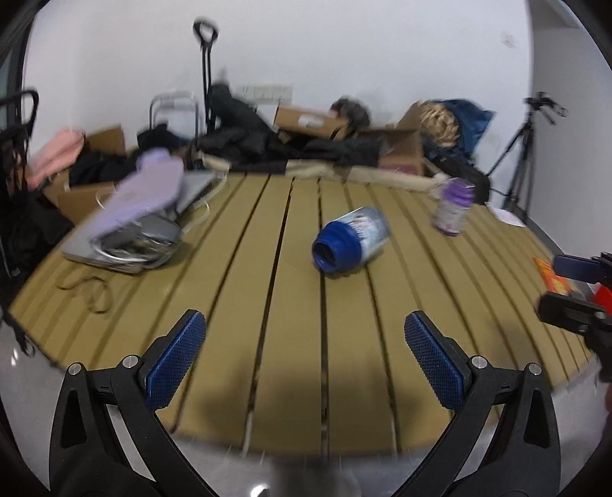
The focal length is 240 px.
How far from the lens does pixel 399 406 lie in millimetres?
154

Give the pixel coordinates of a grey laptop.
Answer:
(95,248)

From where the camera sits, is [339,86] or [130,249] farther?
[339,86]

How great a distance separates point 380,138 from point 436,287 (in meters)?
0.542

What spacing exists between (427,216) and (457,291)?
214mm

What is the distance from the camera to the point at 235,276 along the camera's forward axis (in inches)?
10.68

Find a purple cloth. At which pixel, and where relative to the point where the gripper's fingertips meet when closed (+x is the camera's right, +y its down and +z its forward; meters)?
(145, 195), offset (-0.254, -0.112, 0.179)

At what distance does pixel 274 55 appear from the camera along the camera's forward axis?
2.528 ft

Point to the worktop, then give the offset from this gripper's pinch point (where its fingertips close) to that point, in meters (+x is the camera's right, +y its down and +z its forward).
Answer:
[298, 344], offset (-0.005, 0.060, 0.076)

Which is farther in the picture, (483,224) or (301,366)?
(483,224)

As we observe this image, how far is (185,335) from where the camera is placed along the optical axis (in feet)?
0.280

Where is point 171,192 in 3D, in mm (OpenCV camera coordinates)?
(-203, -78, 313)

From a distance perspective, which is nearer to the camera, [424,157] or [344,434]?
[344,434]

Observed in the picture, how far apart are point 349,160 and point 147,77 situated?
3.703ft

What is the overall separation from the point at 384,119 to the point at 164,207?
906 mm

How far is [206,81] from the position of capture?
26.68 inches

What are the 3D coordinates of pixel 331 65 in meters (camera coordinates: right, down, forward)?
(0.118, -0.761, 0.791)

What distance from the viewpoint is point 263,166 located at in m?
0.588

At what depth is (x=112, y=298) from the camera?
215 millimetres

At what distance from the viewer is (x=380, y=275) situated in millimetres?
290

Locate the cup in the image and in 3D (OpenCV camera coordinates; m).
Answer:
(349, 241), at (0.050, -0.003, 0.258)
